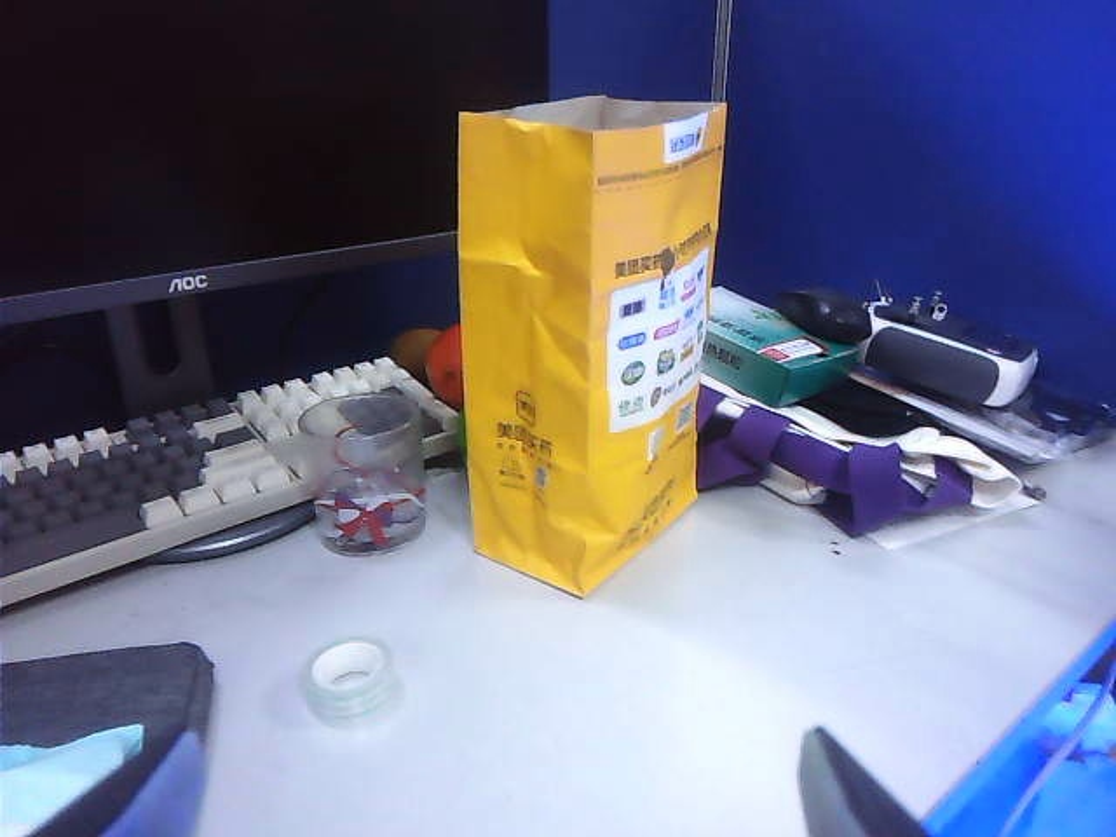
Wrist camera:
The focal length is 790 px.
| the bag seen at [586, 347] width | 5.8 inches. |
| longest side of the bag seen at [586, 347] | 12.6 inches. |
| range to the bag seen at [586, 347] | 16.5 inches. |
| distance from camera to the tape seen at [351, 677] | 16.9 inches. |
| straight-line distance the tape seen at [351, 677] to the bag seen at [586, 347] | 8.6 inches. |
